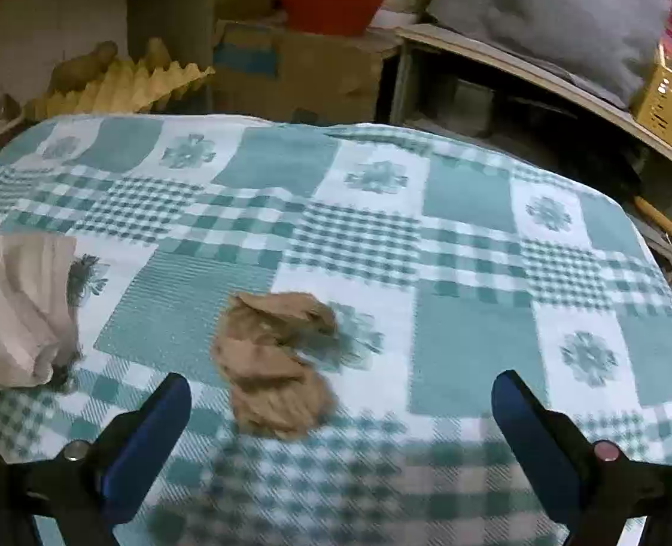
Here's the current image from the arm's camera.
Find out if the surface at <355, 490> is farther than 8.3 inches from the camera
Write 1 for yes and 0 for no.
0
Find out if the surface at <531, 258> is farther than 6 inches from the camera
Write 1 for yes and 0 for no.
1
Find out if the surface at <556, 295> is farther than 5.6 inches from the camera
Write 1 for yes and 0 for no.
1
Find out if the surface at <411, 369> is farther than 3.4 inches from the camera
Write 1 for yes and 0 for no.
1
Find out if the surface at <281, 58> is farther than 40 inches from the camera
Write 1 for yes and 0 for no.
0
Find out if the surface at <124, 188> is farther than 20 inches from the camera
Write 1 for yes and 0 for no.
0
